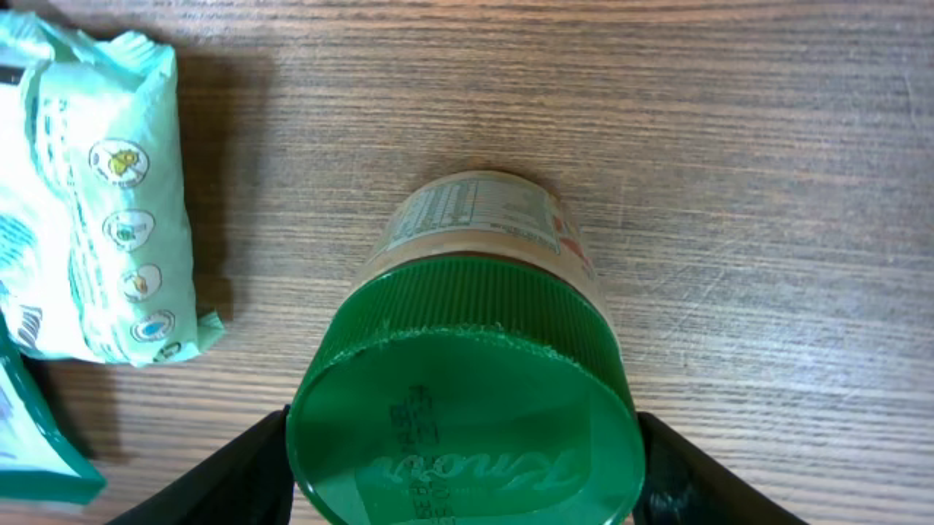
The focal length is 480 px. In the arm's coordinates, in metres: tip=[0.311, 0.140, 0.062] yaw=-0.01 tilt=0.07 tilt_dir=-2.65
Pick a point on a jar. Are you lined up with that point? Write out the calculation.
Jar: at (461, 425)
Spot straight below the gripper: (461, 434)
Error right in the image ≈ 0.001 m
Error up in the image ≈ 0.014 m
Image right, in the arm's axes = (cos(yaw), sin(yaw)) = (cos(-0.01), sin(-0.01)) = (1.000, -0.010)
Image up, in the arm's axes = (-sin(yaw), cos(yaw)) = (0.010, 1.000)
Move = error right · image right + error up · image up = 0.001 · (1.000, -0.010) + 0.014 · (0.010, 1.000) = (0.001, 0.014) m
Goal = tip + move = (0.311, 0.140) + (0.001, 0.014) = (0.312, 0.154) m
Length of the move = √(0.001² + 0.014²) = 0.014 m
Lined up (within 0.02 m)? 0.014 < 0.02, so yes
